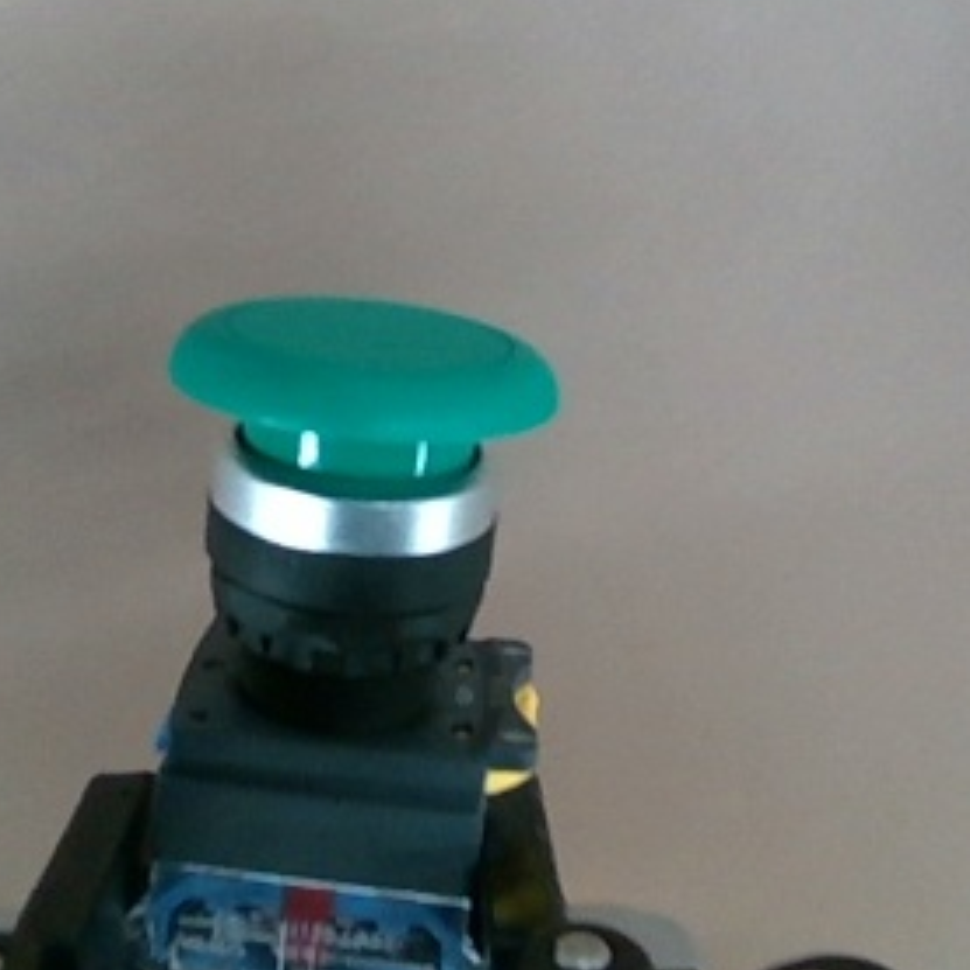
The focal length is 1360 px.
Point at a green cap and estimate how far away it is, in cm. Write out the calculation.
Pixel: (358, 393)
Endpoints: (194, 397), (555, 397)
Span in the image = 555 − 194 = 361 px
Real span ≈ 3.7 cm
Distance from the camera = focal length × real span / span in the image = 1360 × 3.7 / 361 = 13.9 cm
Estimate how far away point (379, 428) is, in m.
0.130
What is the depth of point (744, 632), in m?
0.379
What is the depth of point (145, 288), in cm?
35.4
